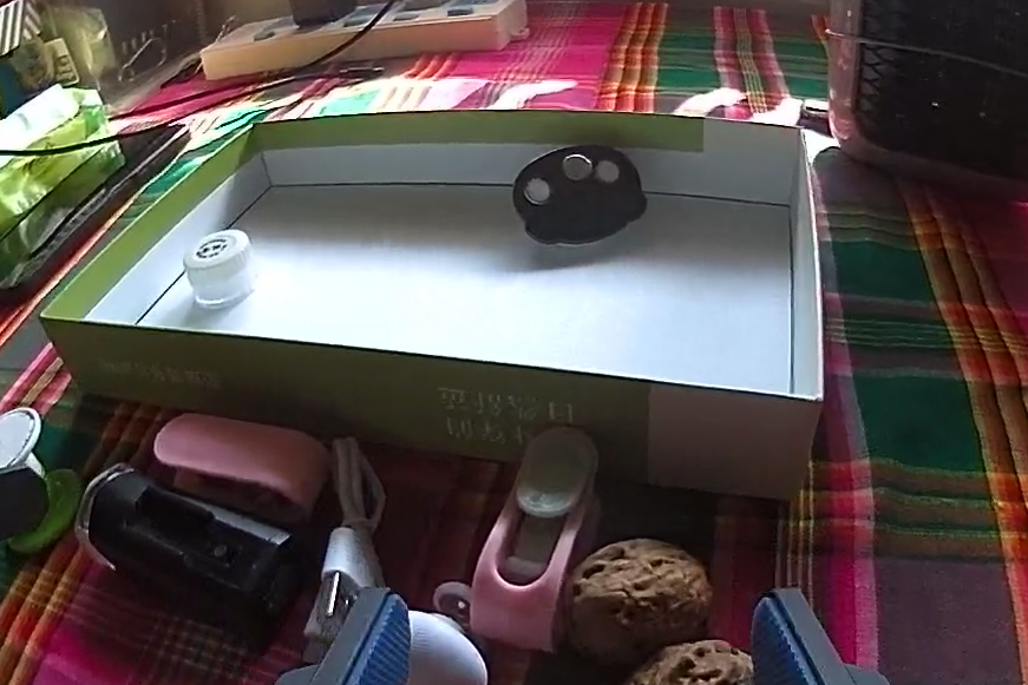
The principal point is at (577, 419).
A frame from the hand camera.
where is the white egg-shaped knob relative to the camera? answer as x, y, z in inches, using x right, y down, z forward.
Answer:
[-1.0, 1.8, 5.1]
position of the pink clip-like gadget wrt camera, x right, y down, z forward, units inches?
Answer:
[-0.3, 1.0, 6.0]
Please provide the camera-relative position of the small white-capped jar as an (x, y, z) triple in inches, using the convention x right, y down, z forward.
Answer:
[-5.0, -2.2, 9.2]
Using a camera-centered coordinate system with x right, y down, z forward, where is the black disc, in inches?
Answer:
[0.0, -3.1, 9.8]
